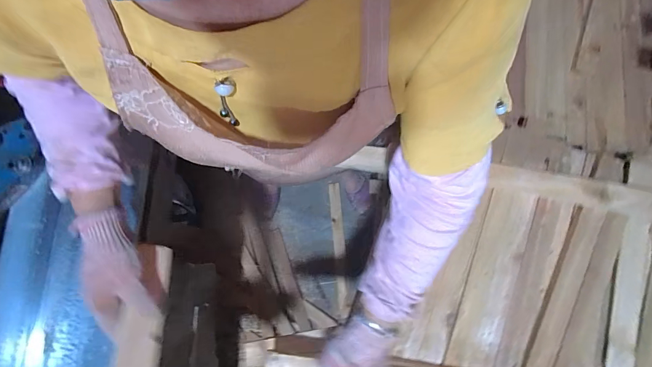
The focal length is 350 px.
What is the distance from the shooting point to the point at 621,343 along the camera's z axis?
24.78 inches

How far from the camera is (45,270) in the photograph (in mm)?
550

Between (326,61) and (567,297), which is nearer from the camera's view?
(326,61)

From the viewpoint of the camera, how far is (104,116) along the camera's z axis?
43.9cm

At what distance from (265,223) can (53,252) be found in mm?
810

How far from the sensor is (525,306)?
61.8 centimetres

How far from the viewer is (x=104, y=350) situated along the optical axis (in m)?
0.531

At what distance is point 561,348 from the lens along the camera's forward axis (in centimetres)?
60.5

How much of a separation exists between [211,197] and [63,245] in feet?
2.393

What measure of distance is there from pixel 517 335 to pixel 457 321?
0.339 feet

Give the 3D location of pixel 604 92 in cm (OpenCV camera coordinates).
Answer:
(60.2, -19.6, 76.5)

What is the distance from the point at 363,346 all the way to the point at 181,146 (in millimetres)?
315

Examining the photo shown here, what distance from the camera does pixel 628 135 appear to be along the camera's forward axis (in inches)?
28.70

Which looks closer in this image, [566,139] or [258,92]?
[258,92]

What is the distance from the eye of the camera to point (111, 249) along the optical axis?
42.3 centimetres

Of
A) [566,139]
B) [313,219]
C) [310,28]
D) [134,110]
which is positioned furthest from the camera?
[313,219]

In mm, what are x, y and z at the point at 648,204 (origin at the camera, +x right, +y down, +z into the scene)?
(586, 39, 644)

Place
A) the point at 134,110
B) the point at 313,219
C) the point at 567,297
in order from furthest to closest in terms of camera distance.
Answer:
the point at 313,219 > the point at 567,297 > the point at 134,110

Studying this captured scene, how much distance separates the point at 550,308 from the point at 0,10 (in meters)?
0.788

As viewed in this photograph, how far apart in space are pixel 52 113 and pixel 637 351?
964mm

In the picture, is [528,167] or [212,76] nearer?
[212,76]

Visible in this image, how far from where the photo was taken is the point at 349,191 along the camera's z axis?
1.338 meters

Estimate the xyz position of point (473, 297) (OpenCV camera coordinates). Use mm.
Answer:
(259, 201, 623)
